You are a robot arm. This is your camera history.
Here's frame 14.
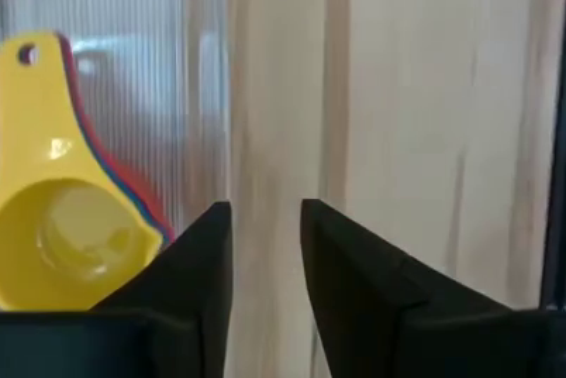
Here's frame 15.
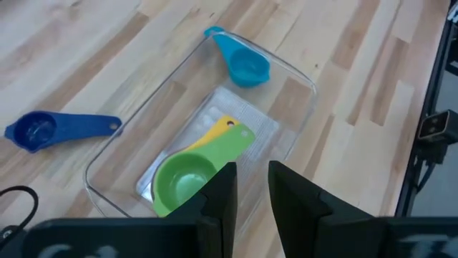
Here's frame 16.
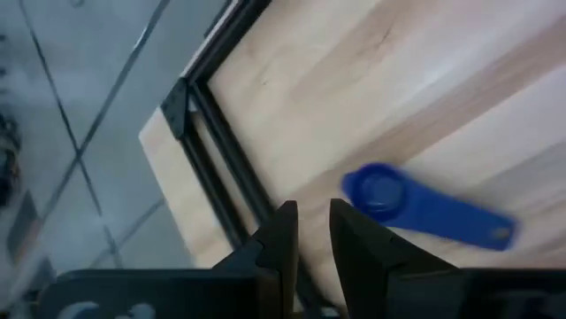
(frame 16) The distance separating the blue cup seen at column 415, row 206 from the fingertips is 15.6 cm.
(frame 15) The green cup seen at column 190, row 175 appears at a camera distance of 30.0 cm.
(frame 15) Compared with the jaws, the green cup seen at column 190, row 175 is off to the left.
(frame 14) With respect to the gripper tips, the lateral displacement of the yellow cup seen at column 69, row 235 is 9.6 cm left.
